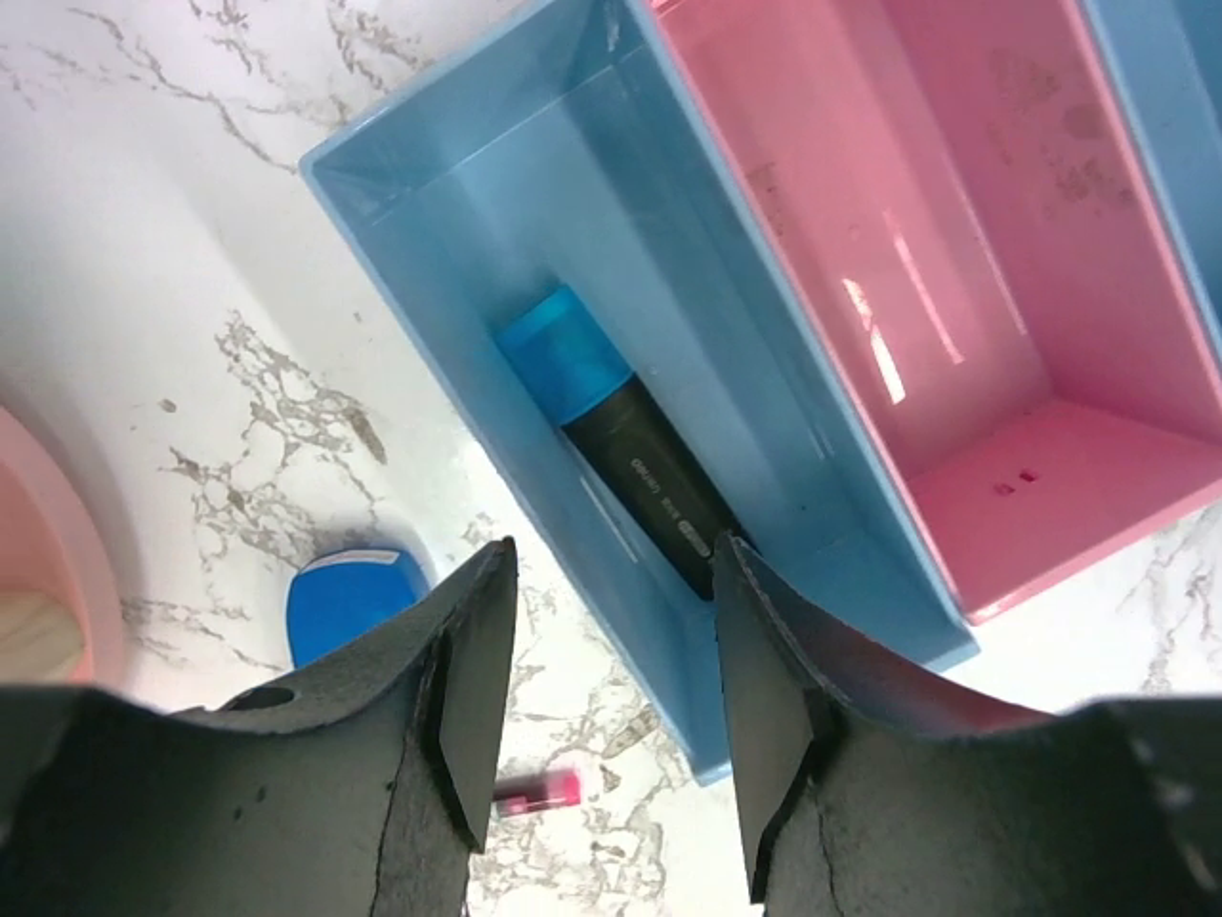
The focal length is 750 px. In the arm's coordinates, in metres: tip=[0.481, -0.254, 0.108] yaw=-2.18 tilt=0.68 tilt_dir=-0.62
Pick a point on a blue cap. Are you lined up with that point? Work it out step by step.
Blue cap: pixel (558, 348)
Where the gripper would land, going straight down: (613, 476)
Gap right in the picture ≈ -0.016 m
Gap up in the picture ≈ 0.038 m
Picture right, in the arm's axes = (cos(yaw), sin(yaw)) = (cos(-2.18), sin(-2.18)) = (-0.572, -0.820)
Picture up, in the arm's axes = (-sin(yaw), cos(yaw)) = (0.820, -0.572)
Move = gap right × picture right + gap up × picture up = -0.016 × (-0.572, -0.820) + 0.038 × (0.820, -0.572) = (0.040, -0.009) m
Goal = tip + move = (0.481, -0.254) + (0.040, -0.009) = (0.521, -0.263) m
Length of the move = √(0.040² + (-0.009)²) = 0.041 m
Lined up (within 0.02 m)? 0.041 ≥ 0.02, so no
